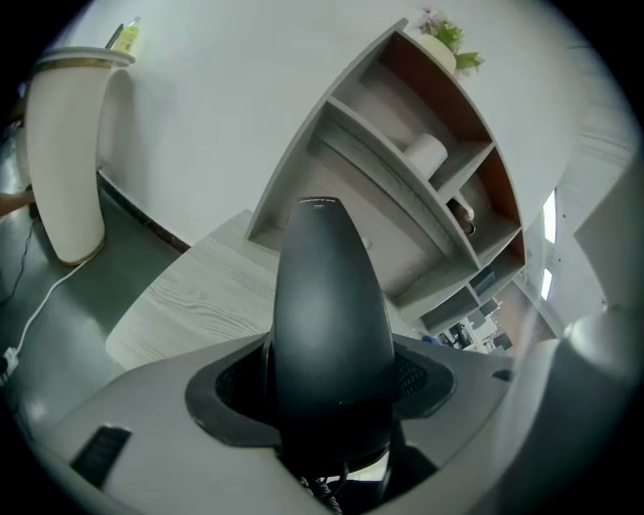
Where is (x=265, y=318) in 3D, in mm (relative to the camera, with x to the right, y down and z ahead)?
(-95, 101, 238)

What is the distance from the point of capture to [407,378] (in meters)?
0.06

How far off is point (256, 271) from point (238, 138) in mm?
396

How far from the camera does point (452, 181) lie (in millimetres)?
255

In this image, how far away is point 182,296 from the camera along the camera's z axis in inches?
6.86

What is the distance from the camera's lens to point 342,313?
0.262 feet

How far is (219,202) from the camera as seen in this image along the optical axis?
0.46 meters

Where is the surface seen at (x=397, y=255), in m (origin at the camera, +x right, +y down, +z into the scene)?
(0.271, -0.009, 0.508)

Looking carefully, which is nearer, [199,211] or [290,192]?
[290,192]

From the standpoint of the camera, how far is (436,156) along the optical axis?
0.789 ft

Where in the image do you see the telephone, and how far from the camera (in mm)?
(329, 323), 76 mm

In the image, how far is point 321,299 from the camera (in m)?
0.09

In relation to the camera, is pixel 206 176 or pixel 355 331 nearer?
pixel 355 331

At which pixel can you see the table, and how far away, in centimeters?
(191, 301), 18.0 centimeters

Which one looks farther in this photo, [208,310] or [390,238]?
[390,238]

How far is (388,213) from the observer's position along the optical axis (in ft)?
1.40

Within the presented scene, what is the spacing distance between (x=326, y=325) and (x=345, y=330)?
1.0 cm

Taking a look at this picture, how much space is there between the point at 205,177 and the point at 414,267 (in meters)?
0.82

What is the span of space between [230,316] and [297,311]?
7.40 inches
